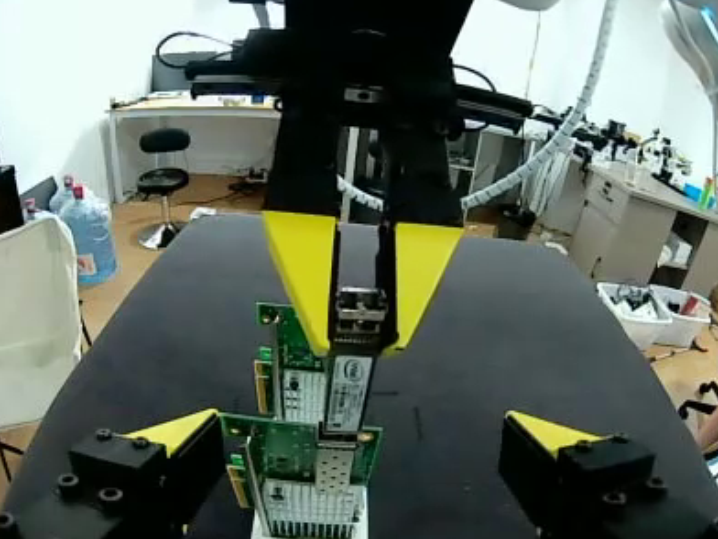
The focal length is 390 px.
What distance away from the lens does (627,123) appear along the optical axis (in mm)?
2489

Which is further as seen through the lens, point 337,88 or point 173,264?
point 173,264

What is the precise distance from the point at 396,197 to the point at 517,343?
35.4 cm

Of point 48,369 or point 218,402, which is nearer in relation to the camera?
point 218,402

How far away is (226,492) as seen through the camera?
0.793 ft

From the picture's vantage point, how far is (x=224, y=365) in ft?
1.164

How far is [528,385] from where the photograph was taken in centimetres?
36.9

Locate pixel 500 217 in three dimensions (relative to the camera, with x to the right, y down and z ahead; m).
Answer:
(0.938, -0.348, 2.417)

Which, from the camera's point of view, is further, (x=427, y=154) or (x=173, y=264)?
(x=173, y=264)

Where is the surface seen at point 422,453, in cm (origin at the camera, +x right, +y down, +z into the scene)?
(5.3, 15.4, 29.3)

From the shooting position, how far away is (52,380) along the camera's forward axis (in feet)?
2.547

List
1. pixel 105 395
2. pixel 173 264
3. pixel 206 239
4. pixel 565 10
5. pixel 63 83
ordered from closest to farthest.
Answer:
pixel 105 395
pixel 173 264
pixel 206 239
pixel 63 83
pixel 565 10

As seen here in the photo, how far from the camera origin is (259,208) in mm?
2651

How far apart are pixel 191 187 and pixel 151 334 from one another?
2.823m

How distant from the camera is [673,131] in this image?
223.5 cm

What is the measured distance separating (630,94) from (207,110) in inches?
128.22

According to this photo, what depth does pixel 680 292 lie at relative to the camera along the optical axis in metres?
1.717

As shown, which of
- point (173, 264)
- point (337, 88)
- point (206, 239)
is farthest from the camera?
point (206, 239)

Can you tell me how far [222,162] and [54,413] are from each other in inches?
119.48

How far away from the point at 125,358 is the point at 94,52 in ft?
8.662

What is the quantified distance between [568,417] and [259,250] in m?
0.462

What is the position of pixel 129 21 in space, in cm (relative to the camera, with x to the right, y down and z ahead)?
(-170.6, -185.4, 204.2)

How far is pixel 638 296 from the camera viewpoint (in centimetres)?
166.5
